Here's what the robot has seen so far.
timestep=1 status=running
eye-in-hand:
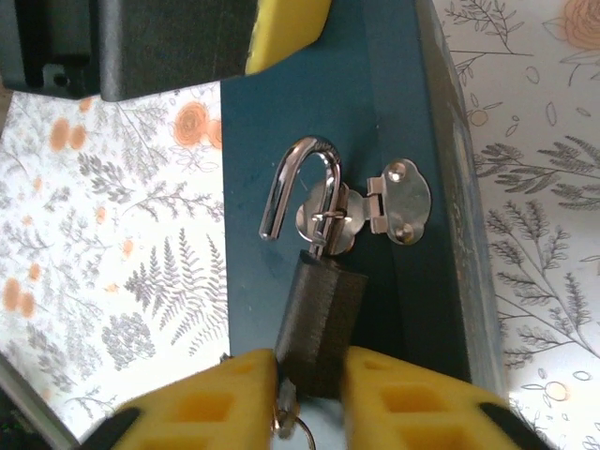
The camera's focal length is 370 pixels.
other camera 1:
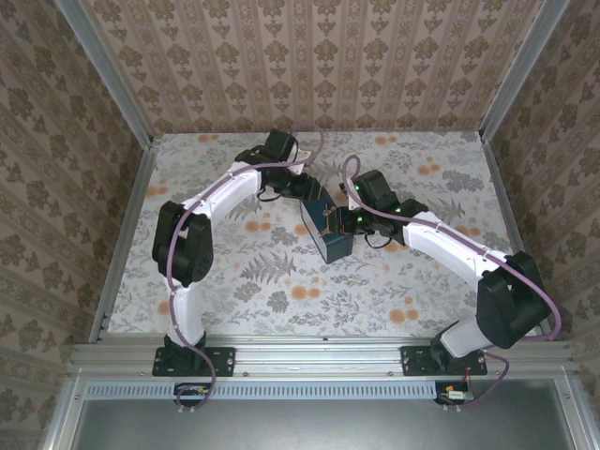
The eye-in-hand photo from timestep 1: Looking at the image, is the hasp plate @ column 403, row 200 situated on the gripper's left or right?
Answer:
right
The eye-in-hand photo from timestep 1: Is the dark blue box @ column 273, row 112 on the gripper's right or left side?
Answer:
left
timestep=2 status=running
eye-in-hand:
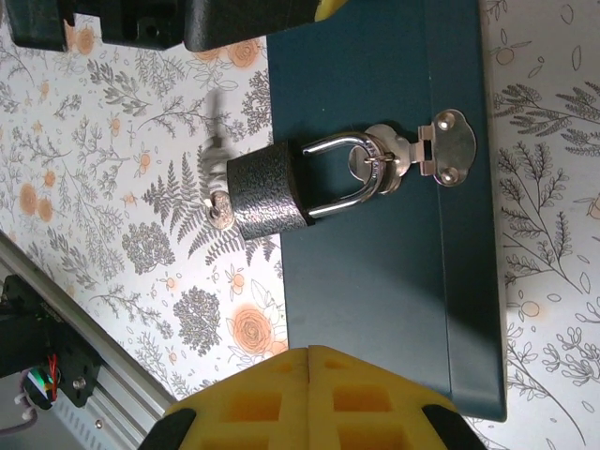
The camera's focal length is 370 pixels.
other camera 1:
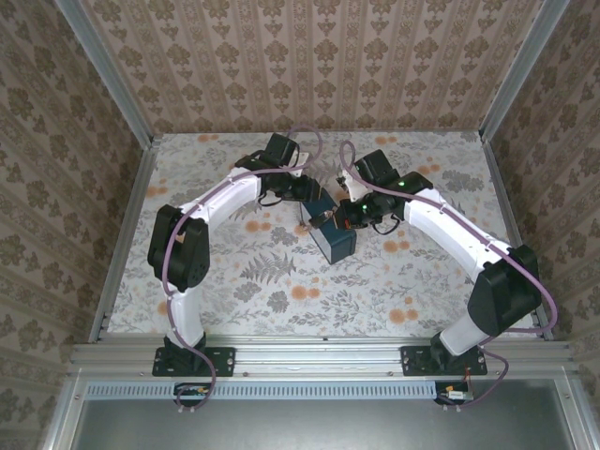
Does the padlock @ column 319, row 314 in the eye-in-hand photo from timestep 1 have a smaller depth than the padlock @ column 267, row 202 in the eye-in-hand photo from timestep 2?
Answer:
yep
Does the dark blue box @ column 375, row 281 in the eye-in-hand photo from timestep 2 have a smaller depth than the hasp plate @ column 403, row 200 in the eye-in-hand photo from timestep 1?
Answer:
nope
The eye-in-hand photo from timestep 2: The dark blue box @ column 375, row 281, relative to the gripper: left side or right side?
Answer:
right
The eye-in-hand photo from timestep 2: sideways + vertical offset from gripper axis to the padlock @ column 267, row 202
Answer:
left 13 millimetres, up 24 millimetres
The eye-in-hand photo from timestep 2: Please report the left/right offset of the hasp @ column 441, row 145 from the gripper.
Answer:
right 41 millimetres
